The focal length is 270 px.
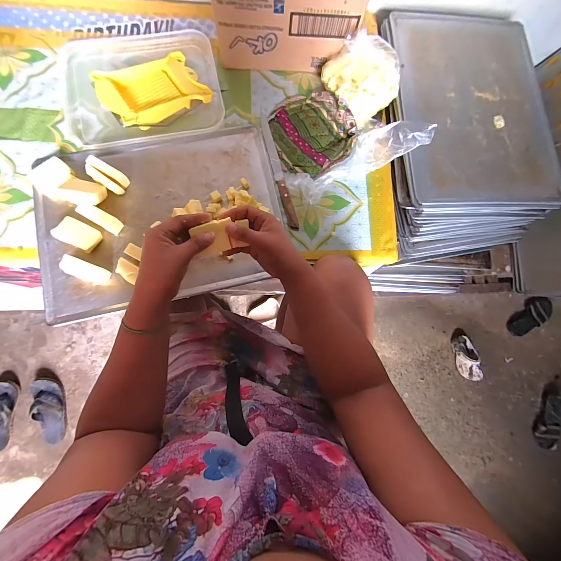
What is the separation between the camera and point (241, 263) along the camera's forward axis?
20.61 inches

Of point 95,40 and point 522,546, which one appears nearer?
point 95,40

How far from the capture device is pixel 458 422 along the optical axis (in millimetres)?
1222

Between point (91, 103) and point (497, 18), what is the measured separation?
972mm

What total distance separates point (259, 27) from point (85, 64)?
1.234 feet

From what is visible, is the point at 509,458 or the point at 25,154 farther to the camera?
the point at 509,458

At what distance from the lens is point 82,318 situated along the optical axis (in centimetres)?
49.2

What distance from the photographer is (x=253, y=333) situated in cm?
53.8

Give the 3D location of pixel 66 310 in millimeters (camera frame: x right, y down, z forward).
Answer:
(-388, 55, 485)

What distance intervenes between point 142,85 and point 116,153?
0.152 metres

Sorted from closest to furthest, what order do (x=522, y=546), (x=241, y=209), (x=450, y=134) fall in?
(x=241, y=209)
(x=450, y=134)
(x=522, y=546)

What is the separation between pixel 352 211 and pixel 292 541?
50.6cm

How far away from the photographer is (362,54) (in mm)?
571

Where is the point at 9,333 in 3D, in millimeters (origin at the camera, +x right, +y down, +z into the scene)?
(-1239, 241, 1221)

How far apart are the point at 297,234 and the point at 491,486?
1455mm

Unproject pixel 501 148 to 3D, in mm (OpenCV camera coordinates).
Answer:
(473, -283, 570)

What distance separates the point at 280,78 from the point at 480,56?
1.531 ft

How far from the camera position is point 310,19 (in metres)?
0.499

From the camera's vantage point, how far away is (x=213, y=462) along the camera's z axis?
269mm

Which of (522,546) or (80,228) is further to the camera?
(522,546)

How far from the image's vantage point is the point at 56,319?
18.99 inches

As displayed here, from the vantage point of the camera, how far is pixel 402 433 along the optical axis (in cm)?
30.2

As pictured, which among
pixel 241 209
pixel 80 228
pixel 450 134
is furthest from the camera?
pixel 450 134
